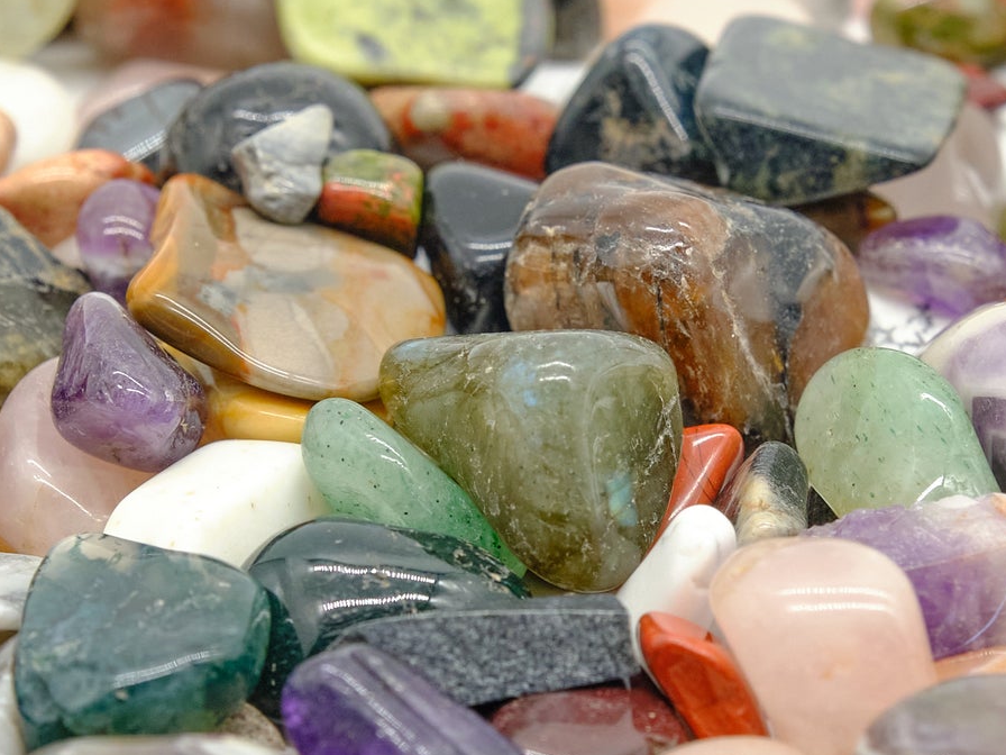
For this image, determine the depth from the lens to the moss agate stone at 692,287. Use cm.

18.0 cm

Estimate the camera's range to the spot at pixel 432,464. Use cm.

17.6 cm

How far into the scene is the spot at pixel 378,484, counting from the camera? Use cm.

17.3 cm

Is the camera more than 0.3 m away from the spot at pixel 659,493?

no

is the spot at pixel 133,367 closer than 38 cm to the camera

yes

